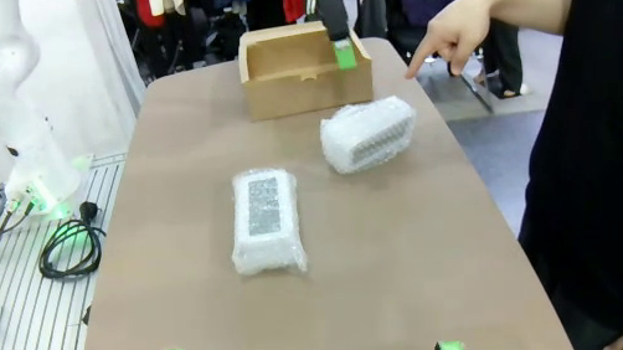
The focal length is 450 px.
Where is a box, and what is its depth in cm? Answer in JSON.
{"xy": [298, 82], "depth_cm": 79.6}
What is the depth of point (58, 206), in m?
0.937
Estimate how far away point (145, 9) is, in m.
1.864
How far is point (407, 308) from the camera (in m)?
0.525
